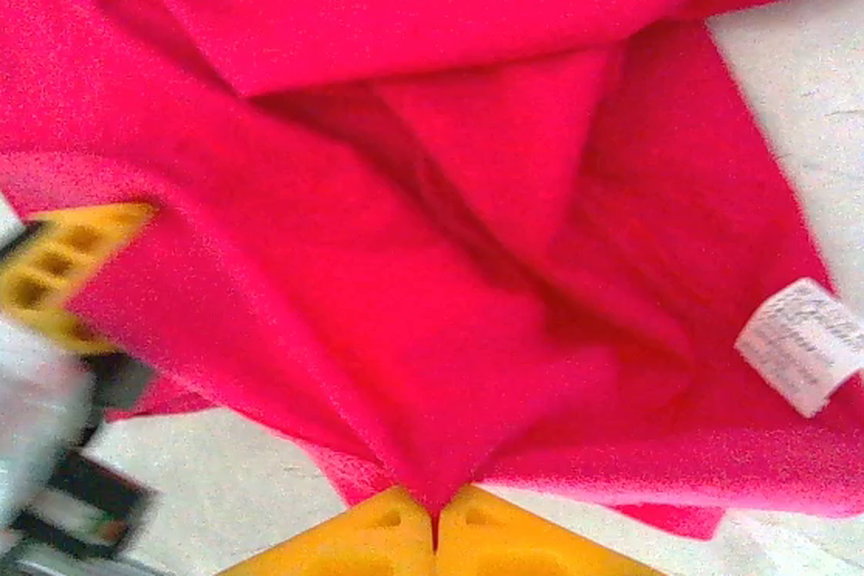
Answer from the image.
Q1. Measure the width of the white label at (812, 344) from the image. (Unit: millimetres) Roughly is fine. Write numbers in words.
A1. thirty millimetres

Q2. What's the 3D distance the t-shirt at (448, 273) to the white label at (812, 344)? (Unit: millimetres) Roughly is fine. Write numbers in words.
A2. one hundred eight millimetres

